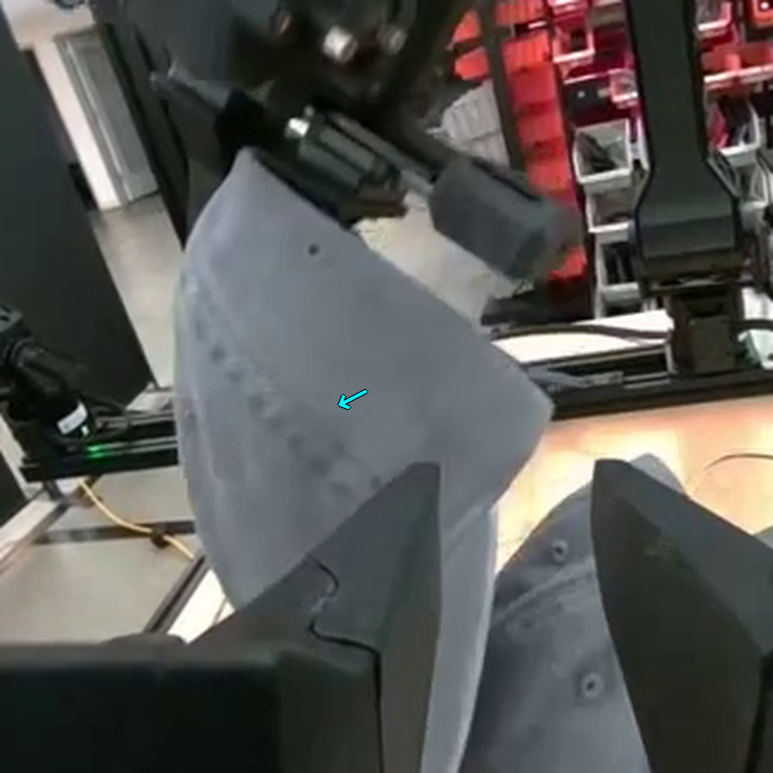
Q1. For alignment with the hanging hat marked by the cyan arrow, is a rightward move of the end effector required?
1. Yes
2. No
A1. 2. No

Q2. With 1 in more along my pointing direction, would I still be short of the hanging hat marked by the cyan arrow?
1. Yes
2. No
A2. 1. Yes

